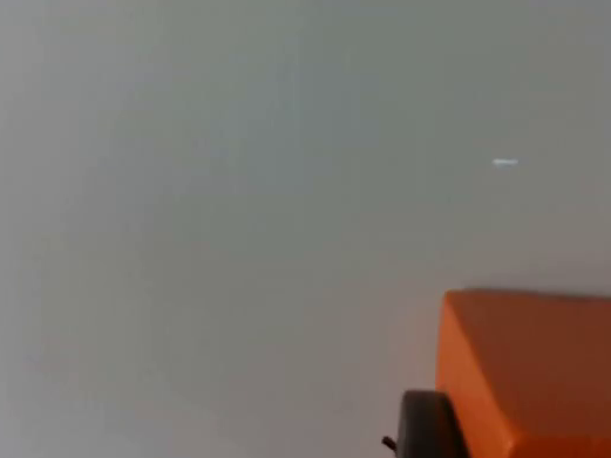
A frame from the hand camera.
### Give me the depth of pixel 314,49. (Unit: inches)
Somewhere near 4.9 inches.

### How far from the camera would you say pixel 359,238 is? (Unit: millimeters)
It's about 130 millimeters away.

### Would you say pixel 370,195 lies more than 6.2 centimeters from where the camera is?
Yes.

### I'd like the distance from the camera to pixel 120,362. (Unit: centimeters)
It's about 14.0 centimeters away.

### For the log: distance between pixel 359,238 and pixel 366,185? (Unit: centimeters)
Best guess: 1.0 centimeters.

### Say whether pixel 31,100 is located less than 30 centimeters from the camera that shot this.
Yes.

